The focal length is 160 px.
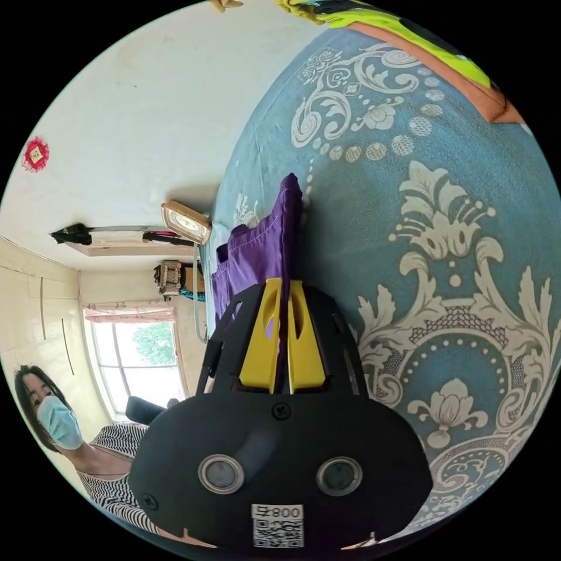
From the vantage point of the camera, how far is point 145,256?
1.688 m

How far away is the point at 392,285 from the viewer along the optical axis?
0.089 meters

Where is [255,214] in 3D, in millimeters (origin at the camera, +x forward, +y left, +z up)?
(291, 52, 130)

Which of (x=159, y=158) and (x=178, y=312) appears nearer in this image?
(x=159, y=158)

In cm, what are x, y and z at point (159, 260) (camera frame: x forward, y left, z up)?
(191.7, 175.0, 32.9)

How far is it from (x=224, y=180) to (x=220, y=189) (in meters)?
0.067

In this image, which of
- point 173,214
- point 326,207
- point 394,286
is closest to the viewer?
point 394,286

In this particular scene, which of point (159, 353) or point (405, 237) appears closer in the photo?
point (405, 237)

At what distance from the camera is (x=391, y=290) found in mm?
90

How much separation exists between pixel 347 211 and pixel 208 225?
0.885 m

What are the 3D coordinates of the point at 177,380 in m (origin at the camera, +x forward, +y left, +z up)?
(2.564, 2.125, -1.958)

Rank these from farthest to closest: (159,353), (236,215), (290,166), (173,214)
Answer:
(159,353)
(173,214)
(236,215)
(290,166)

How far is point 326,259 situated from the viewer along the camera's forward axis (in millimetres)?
140

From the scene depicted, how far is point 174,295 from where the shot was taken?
2244mm

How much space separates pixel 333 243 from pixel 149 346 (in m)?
3.605

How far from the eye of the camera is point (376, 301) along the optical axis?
99 mm

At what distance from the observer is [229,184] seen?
1.572ft

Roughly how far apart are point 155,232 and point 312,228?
54.50 inches

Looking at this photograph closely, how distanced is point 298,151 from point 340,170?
0.293ft

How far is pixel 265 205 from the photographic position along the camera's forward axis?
0.838 feet

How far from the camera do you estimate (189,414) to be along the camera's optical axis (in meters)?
0.039

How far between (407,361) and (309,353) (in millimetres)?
67

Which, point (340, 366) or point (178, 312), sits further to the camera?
point (178, 312)
